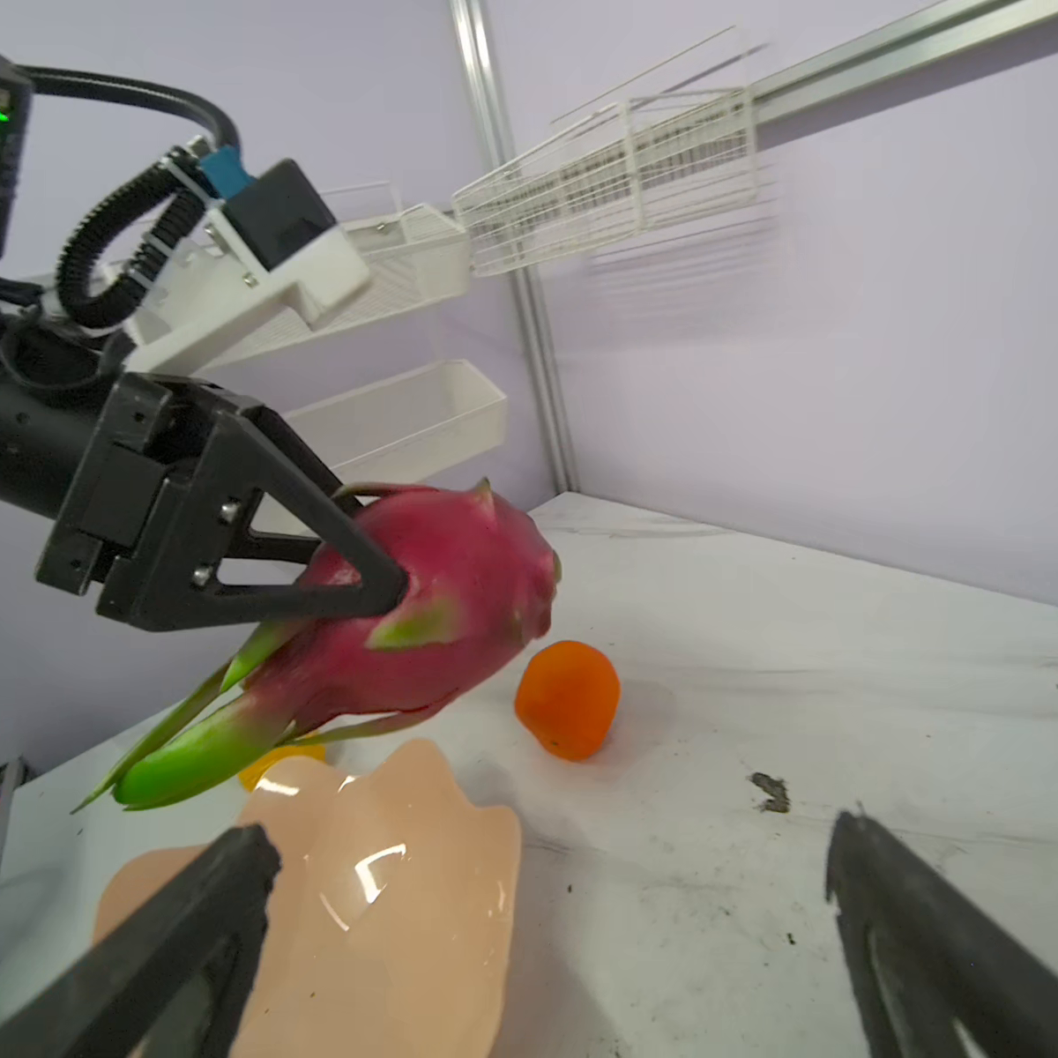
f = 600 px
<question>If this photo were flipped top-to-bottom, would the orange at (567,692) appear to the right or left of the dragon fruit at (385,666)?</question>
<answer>right</answer>
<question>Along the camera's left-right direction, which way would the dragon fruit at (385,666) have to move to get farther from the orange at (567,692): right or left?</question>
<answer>left</answer>
